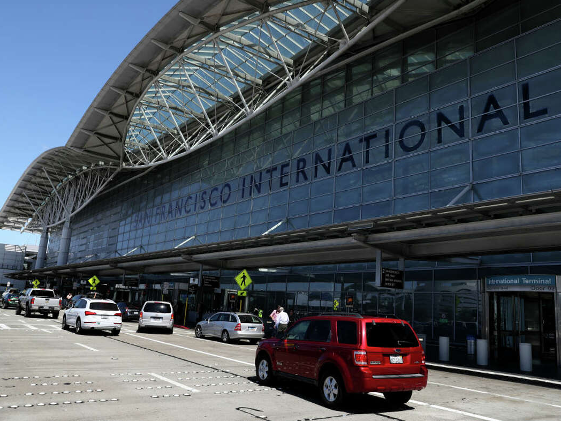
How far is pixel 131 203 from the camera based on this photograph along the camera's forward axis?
58.5 m

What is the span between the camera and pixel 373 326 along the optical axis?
844 centimetres

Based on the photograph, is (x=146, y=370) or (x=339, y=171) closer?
(x=146, y=370)

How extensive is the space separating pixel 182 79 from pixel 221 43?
6.61 meters

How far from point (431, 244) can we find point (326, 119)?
13919 mm

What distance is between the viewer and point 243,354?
16.7 m

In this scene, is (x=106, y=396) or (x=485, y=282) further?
(x=485, y=282)

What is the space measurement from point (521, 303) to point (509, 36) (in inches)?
482

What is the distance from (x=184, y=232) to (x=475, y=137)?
97.9 ft

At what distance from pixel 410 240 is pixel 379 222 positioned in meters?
2.52

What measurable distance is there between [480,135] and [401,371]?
16.4 meters

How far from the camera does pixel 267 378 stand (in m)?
10.2

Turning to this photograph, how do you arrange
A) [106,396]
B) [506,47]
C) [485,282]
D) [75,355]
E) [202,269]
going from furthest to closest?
[202,269]
[506,47]
[485,282]
[75,355]
[106,396]

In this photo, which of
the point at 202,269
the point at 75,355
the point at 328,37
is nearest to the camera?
the point at 75,355

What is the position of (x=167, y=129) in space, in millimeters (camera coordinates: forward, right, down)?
(42709, -10090, -7236)

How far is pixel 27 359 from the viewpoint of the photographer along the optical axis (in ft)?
41.5

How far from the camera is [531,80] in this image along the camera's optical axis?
20.4 meters

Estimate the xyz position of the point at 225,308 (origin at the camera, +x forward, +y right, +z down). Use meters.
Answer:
(38.61, -4.48, 7.95)

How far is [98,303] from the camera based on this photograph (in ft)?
71.0

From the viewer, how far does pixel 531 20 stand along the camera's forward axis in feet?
69.3

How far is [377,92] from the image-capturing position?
27523mm

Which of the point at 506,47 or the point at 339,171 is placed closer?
the point at 506,47

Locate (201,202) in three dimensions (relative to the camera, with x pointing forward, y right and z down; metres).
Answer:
(43.16, -7.17, -0.75)
